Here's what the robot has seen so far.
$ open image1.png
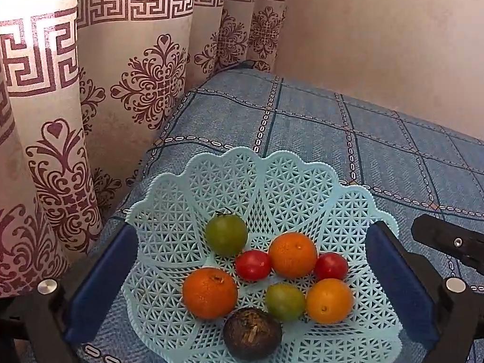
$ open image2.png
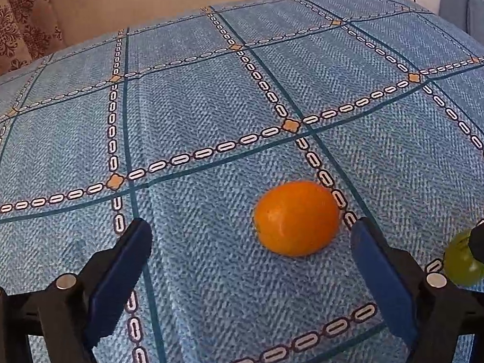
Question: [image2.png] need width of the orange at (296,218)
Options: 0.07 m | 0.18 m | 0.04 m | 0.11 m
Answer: 0.04 m

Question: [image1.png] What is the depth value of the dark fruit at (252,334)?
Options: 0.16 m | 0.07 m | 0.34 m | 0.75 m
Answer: 0.16 m

